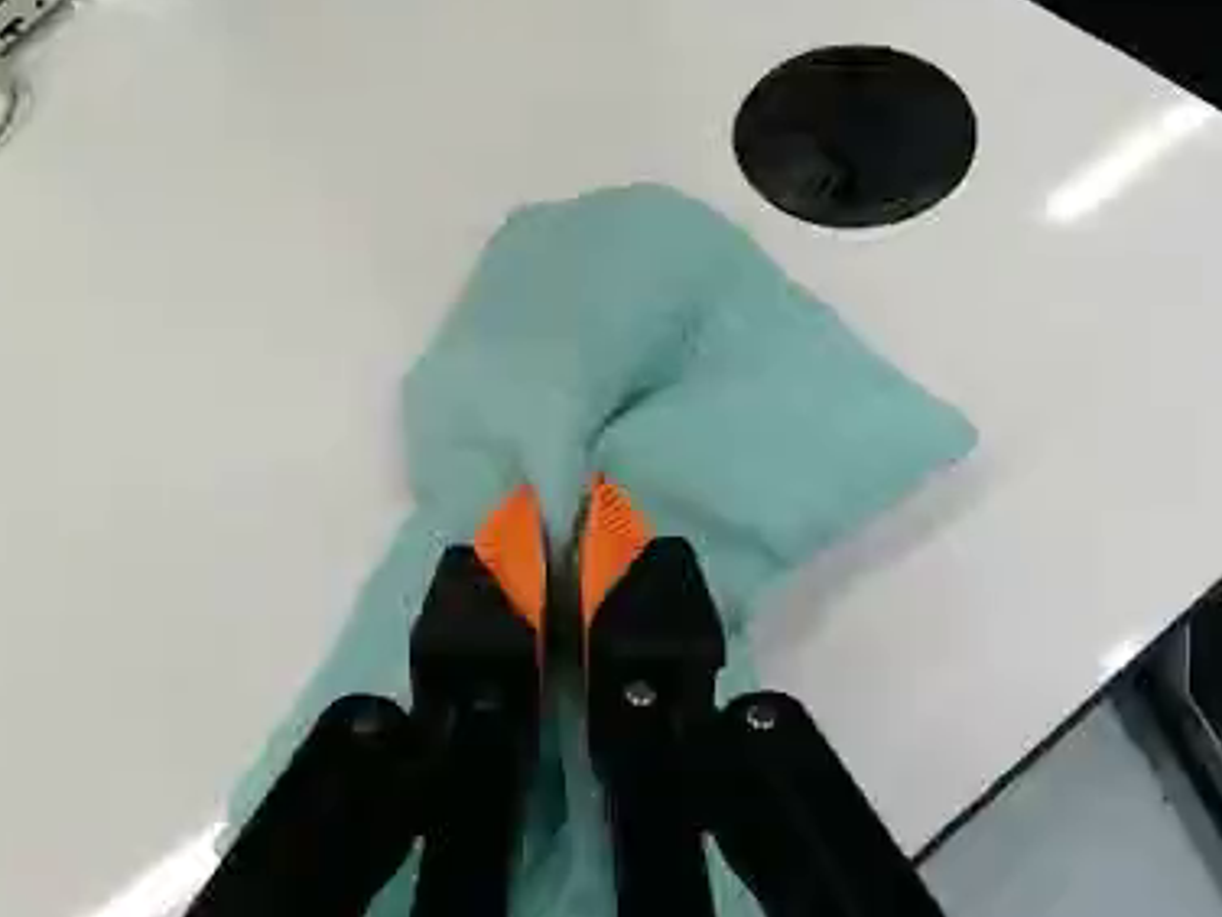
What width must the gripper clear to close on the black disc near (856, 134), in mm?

About 89mm

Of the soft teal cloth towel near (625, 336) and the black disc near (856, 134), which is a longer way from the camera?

The black disc

